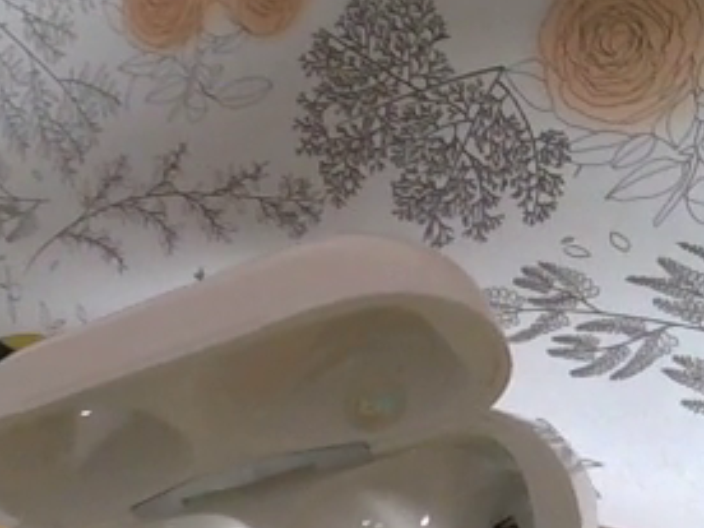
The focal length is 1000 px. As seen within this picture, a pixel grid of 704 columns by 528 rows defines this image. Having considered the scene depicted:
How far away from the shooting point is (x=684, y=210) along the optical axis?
23.4cm

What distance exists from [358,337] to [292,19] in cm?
21.6

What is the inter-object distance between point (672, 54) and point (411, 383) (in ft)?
0.549

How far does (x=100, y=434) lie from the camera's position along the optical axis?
0.093m

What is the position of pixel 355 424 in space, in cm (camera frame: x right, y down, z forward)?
(0.0, 1.5, 9.6)

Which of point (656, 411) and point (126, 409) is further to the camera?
point (656, 411)

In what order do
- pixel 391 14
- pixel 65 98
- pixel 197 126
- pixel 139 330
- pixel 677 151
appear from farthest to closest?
pixel 65 98 → pixel 197 126 → pixel 391 14 → pixel 677 151 → pixel 139 330

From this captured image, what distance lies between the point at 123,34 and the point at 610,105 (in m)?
0.165

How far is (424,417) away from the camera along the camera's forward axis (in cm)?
9.5

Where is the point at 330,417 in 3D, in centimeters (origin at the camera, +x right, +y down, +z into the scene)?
(-0.2, 1.5, 9.5)

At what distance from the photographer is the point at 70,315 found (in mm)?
341

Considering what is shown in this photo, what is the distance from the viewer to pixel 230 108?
0.303 metres

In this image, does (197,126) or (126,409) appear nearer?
(126,409)

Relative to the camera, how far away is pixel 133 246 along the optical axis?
324mm

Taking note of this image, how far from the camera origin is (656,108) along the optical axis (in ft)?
0.779

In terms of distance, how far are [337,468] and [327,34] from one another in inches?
7.99

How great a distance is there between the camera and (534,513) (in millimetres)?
99

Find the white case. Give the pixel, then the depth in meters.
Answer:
[256, 440], 0.095 meters
